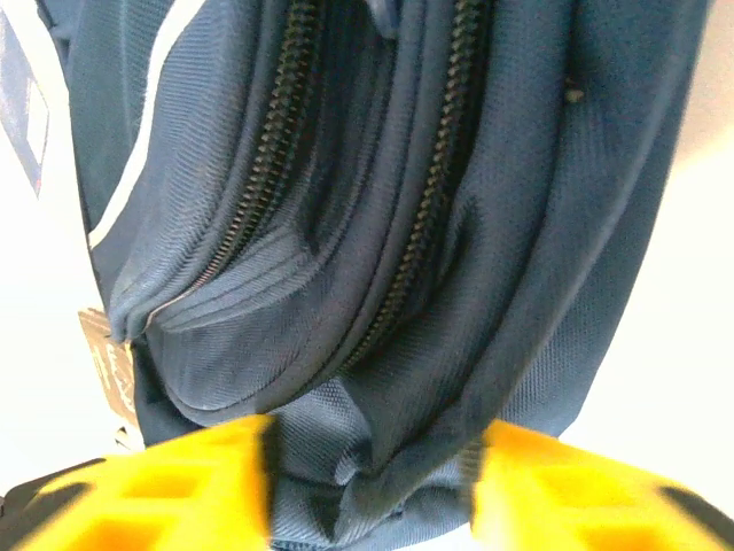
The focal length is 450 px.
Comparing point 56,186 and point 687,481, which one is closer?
point 687,481

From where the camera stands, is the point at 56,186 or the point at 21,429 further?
the point at 21,429

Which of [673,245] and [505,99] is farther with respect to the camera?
[673,245]

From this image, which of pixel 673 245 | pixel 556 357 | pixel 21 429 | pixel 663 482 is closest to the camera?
pixel 663 482

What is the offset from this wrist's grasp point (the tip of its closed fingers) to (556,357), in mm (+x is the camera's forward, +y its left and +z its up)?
(6, -41, 16)

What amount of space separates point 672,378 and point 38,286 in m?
0.752

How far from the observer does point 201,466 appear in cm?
7.0

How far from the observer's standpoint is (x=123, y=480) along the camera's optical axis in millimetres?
69

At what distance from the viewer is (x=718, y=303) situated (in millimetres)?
132

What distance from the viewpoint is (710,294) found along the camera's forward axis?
132 millimetres

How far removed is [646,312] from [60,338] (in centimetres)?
75.2

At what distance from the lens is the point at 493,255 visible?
80 mm

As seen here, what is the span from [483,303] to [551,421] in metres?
0.046

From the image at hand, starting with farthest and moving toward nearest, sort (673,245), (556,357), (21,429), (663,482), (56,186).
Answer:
(21,429) > (56,186) > (673,245) > (556,357) > (663,482)

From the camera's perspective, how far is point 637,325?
5.85 inches

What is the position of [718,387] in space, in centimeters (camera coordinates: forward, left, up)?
(13.8, -11.1, -3.5)

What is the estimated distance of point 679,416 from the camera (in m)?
0.148

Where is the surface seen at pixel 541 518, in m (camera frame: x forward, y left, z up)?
(0.063, -0.025, -0.034)

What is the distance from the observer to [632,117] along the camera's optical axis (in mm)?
76

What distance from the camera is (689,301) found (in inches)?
5.36

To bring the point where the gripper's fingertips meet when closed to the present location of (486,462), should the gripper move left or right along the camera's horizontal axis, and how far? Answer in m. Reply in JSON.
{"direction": "right", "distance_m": 0.022}

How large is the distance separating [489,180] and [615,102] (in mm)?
26

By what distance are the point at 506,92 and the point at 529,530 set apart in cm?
7.0

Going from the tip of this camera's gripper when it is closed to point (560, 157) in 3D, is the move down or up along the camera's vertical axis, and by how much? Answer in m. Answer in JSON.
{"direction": "up", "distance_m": 0.055}

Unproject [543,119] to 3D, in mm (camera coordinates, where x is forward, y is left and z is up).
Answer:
(76, -31, 26)

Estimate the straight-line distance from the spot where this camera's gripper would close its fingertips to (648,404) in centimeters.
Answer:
11.5

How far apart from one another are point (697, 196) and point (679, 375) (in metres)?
0.058
